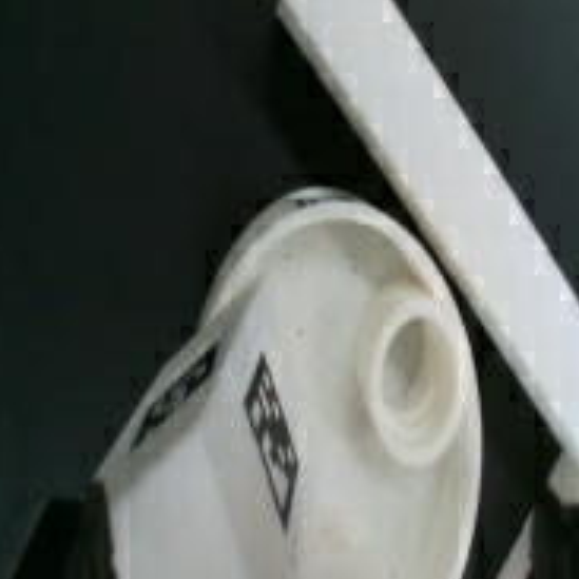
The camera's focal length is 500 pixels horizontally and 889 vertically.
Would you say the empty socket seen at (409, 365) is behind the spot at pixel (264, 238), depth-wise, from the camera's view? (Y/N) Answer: Y.
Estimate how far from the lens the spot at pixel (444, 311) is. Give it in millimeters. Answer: 163
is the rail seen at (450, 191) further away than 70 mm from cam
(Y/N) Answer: Y.
